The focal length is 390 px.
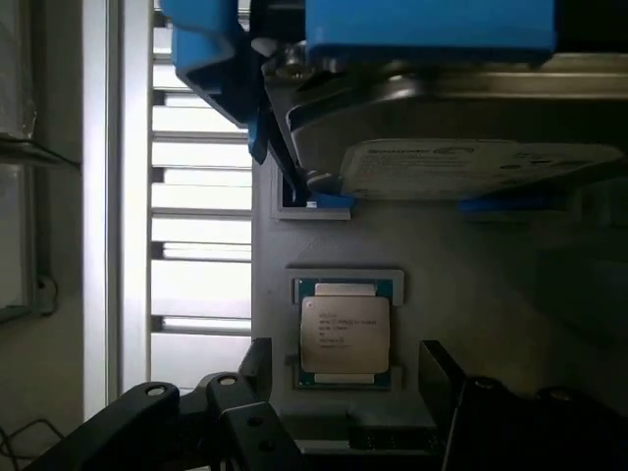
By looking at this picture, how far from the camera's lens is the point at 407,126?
2.49 inches

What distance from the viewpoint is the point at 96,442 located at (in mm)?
75

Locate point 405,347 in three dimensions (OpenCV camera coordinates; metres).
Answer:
(0.047, 0.055, 0.197)

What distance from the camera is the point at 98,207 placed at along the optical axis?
0.667 feet

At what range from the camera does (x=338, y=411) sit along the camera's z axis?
19.9cm

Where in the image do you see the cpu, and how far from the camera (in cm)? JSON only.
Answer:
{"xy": [345, 332], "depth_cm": 18.4}

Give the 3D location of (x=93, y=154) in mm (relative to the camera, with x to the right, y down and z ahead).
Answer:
(-116, -45, 202)

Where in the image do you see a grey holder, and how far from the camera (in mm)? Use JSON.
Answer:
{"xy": [397, 276], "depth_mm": 186}

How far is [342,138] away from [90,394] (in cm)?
21.2

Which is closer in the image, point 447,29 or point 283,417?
point 447,29

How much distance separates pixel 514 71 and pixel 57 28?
4.154 feet

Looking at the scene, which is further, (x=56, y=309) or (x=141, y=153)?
(x=56, y=309)

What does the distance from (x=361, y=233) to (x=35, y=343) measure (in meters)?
1.201

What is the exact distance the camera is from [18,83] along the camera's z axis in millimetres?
905

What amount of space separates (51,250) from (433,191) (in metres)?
1.157

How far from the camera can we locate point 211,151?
203 millimetres

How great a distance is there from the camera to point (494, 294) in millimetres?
195

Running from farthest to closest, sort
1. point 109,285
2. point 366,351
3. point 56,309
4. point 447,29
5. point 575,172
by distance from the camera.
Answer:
point 56,309 → point 109,285 → point 366,351 → point 575,172 → point 447,29

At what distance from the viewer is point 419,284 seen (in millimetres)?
196
